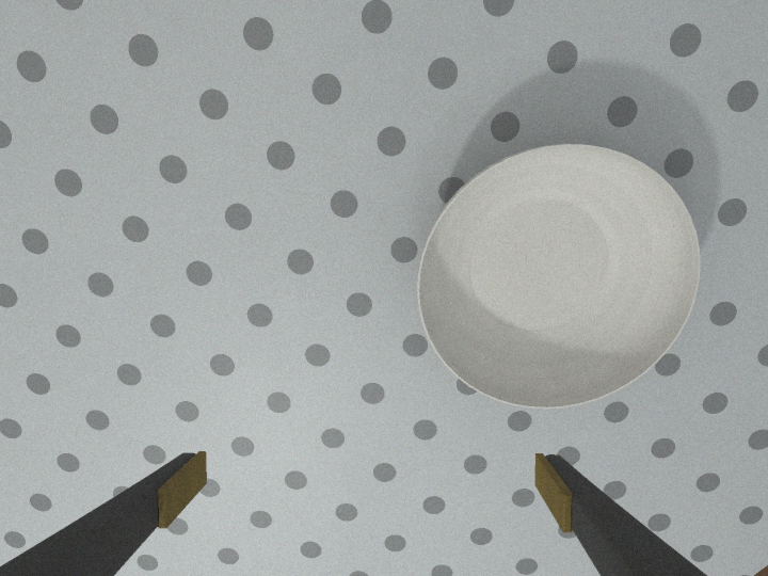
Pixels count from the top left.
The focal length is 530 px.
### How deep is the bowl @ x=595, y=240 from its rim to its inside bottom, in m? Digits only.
0.037

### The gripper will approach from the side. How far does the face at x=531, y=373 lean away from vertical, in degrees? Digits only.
46

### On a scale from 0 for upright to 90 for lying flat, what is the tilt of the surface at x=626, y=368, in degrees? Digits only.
12

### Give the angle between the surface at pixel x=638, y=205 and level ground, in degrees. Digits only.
41

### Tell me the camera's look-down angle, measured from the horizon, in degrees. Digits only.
71

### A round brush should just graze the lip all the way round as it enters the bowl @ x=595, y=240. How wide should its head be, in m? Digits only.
0.145

